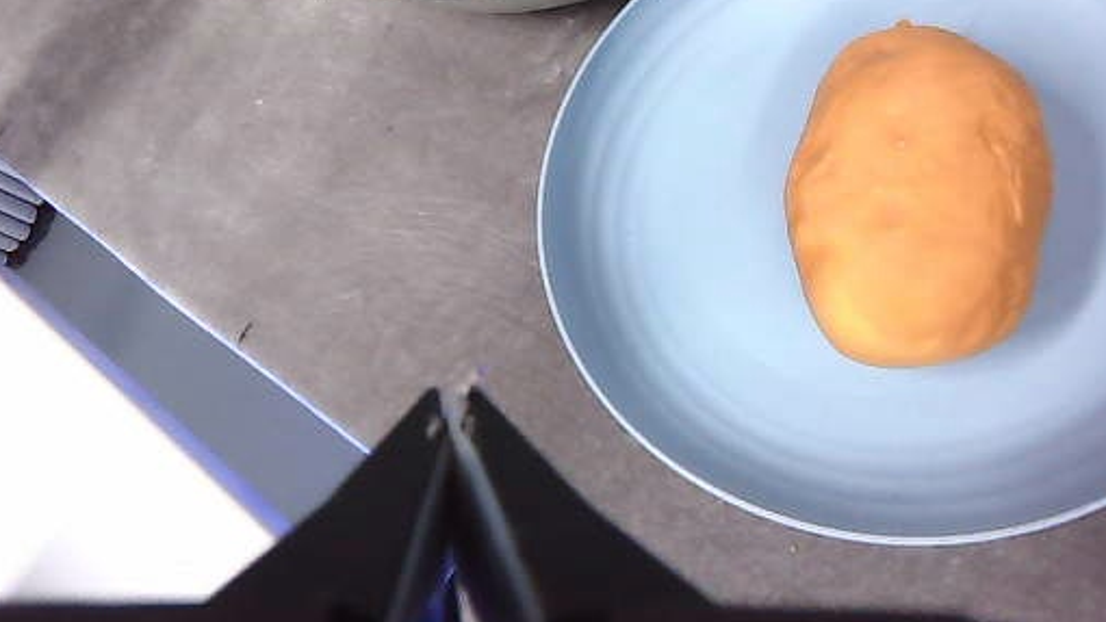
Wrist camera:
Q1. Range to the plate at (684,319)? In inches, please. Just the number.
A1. 11.9

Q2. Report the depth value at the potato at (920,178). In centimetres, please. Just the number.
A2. 23.2

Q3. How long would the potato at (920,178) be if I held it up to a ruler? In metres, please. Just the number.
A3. 0.086

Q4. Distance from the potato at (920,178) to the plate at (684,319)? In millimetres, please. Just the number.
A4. 90

